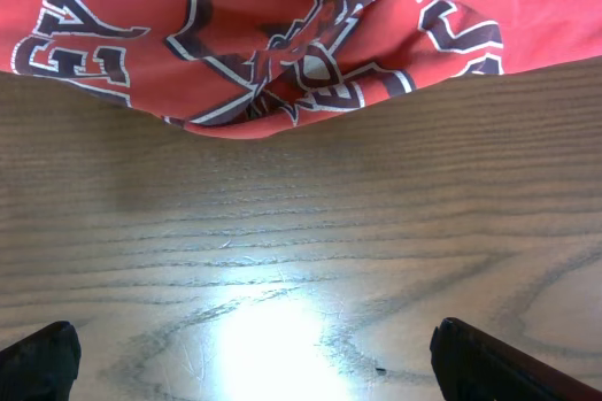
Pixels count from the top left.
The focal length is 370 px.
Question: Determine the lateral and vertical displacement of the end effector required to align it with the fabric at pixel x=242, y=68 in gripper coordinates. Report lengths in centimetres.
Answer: Left: 0.5 centimeters, up: 5.7 centimeters.

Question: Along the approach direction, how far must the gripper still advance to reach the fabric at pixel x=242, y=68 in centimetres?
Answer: Roughly 8.7 centimeters.

